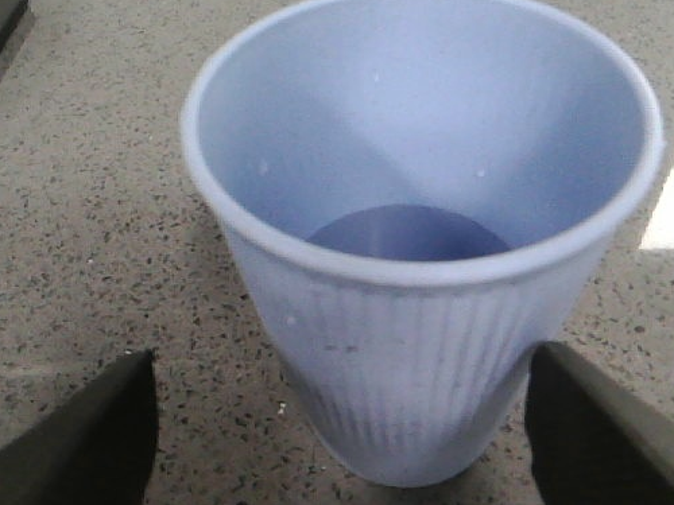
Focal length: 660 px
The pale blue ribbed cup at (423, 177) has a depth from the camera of 17.2 cm.
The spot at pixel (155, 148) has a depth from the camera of 27.0 cm.
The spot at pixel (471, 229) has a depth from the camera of 17.1 cm.
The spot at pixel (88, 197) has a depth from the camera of 25.3 cm.
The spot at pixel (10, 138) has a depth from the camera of 27.9 cm.
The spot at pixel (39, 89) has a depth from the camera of 30.1 cm.
